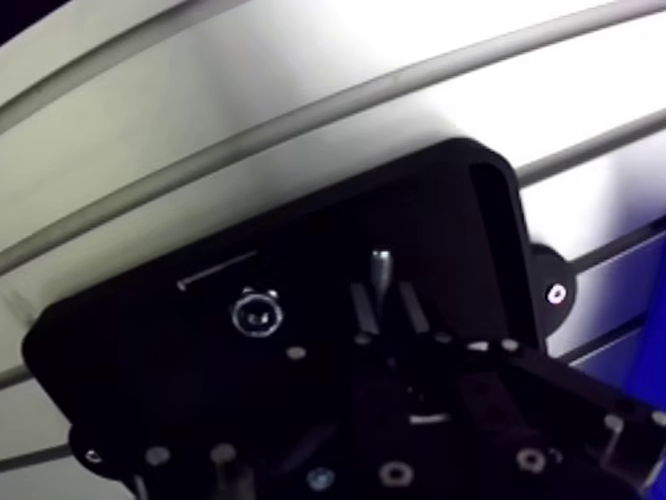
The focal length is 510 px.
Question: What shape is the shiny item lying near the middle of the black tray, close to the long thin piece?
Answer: It is round and ring-like, with a circular outline.

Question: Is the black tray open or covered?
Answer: Open at the top

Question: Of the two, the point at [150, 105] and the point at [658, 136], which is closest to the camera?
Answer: the point at [150, 105]

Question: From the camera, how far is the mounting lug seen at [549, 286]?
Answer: 19.7 cm

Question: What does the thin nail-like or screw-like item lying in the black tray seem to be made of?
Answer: Shiny metal

